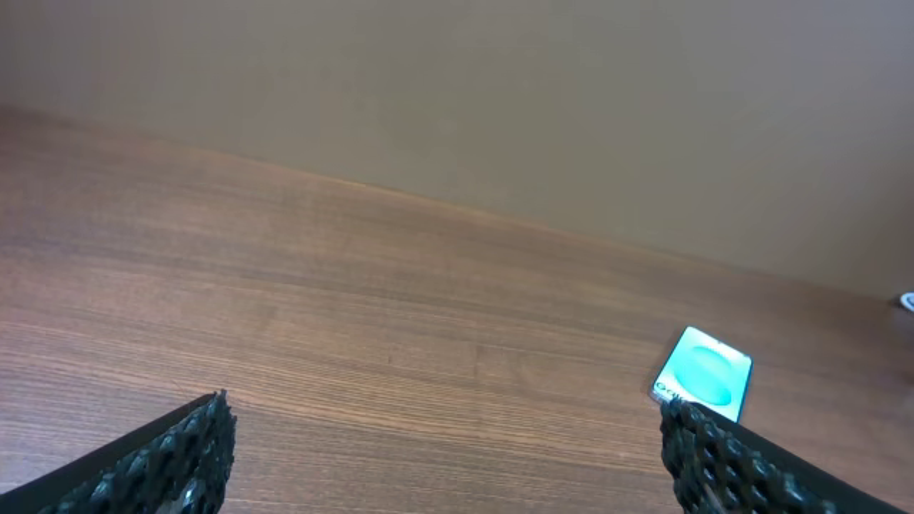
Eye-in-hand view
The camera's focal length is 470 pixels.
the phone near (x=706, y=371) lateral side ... right
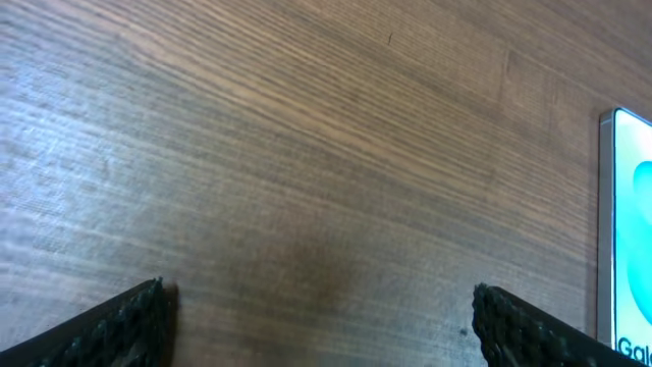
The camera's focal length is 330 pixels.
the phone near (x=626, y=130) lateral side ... right
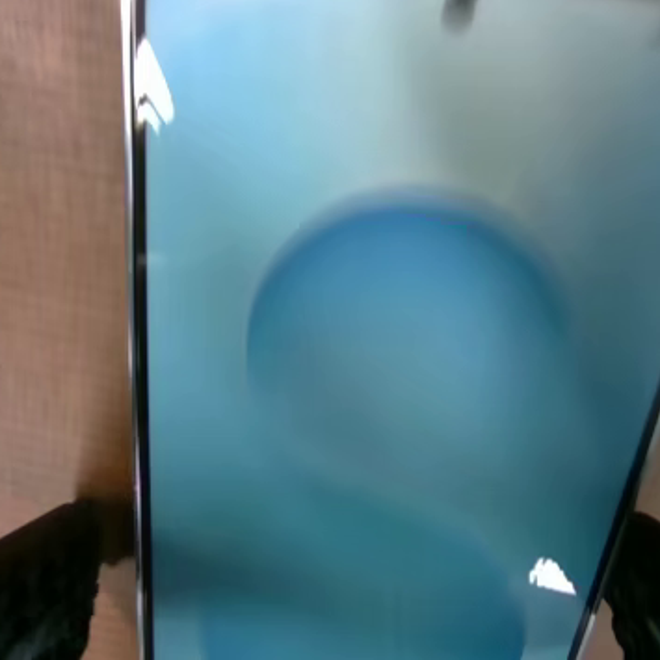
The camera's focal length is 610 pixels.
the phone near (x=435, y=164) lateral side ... right
